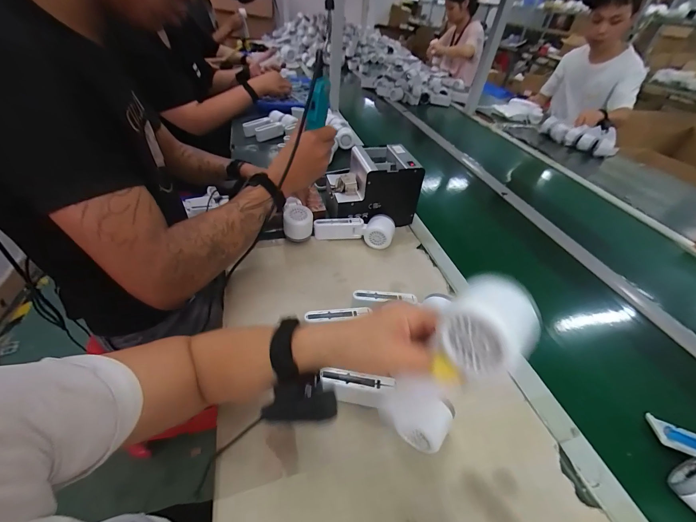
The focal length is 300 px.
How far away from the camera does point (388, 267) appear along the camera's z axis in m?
0.590

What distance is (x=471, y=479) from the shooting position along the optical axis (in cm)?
33.6

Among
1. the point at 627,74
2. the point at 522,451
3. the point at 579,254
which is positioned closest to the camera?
the point at 522,451

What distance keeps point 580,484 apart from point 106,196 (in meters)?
0.635

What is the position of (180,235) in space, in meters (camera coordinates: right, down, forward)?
(-0.219, -0.034, 0.388)

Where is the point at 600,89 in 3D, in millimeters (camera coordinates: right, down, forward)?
(1118, -757, 1310)

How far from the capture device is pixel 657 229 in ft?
2.548

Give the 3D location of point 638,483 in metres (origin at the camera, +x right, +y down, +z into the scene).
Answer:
(0.357, 0.273, 0.364)

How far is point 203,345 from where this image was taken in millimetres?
321

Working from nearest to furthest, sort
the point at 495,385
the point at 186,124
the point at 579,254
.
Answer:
the point at 495,385 → the point at 579,254 → the point at 186,124

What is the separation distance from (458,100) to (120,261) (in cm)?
152.8

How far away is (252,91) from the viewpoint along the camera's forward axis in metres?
1.057

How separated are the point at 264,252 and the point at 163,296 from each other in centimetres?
22.6

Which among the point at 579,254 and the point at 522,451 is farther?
the point at 579,254

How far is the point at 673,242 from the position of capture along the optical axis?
0.751m

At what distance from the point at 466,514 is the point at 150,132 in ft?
2.396

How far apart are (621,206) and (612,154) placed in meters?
0.373

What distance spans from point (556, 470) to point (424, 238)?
0.433 meters

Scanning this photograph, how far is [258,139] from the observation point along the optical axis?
3.102 ft

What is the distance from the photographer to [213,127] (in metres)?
1.027

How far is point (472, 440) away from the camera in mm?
366

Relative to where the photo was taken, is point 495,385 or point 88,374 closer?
point 88,374

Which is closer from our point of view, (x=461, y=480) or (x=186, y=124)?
(x=461, y=480)
